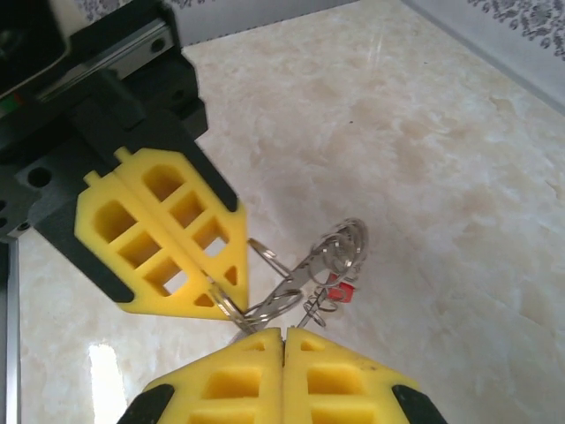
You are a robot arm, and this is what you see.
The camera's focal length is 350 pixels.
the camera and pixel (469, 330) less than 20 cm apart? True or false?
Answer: False
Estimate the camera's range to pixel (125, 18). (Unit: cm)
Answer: 11.4
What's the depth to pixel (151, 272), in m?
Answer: 0.107
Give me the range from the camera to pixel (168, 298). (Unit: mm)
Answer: 108
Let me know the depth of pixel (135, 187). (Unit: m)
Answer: 0.104
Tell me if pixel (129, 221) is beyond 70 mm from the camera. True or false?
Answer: True
